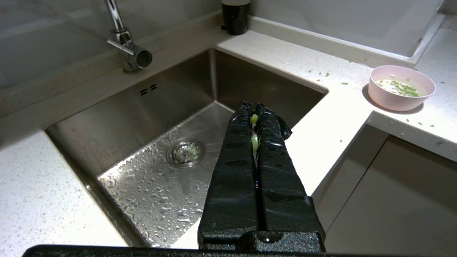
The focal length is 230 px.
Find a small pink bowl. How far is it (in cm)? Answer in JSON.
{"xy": [394, 102], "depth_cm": 46.4}
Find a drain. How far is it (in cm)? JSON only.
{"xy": [186, 149], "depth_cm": 72.1}
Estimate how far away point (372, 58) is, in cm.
60.0
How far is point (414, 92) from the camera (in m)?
0.495
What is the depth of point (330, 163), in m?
0.394
